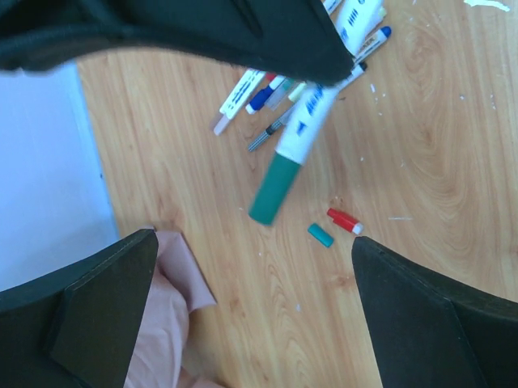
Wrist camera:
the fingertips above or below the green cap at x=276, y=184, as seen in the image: Below.
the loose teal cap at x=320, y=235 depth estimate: 39.5 cm.
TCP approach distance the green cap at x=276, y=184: 1.6 cm.
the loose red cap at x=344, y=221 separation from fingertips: 24.1 cm.
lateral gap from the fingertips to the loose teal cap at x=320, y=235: Right 7.2 cm.
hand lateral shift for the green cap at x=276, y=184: Right 0.9 cm.
